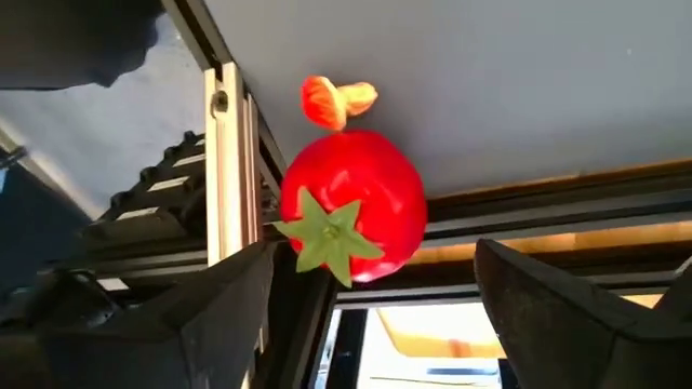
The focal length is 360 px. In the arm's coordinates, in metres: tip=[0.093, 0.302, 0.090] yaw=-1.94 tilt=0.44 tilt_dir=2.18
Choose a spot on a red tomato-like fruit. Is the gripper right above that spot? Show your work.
Red tomato-like fruit: pixel (359, 205)
Spot straight below the gripper: (416, 114)
Error right in the picture ≈ -0.014 m
Error up in the picture ≈ -0.012 m
Picture right, in the arm's axes = (cos(yaw), sin(yaw)) = (cos(-1.94), sin(-1.94)) = (-0.361, -0.933)
Picture up, in the arm's axes = (-sin(yaw), cos(yaw)) = (0.933, -0.361)
Move = error right × picture right + error up × picture up = -0.014 × (-0.361, -0.933) + (-0.012) × (0.933, -0.361) = (-0.006, 0.017) m
Goal = tip + move = (0.093, 0.302) + (-0.006, 0.017) = (0.087, 0.319) m
Distance to move = √((-0.006)² + 0.017²) = 0.018 m
Lined up (within 0.02 m)? 0.018 < 0.02, so yes
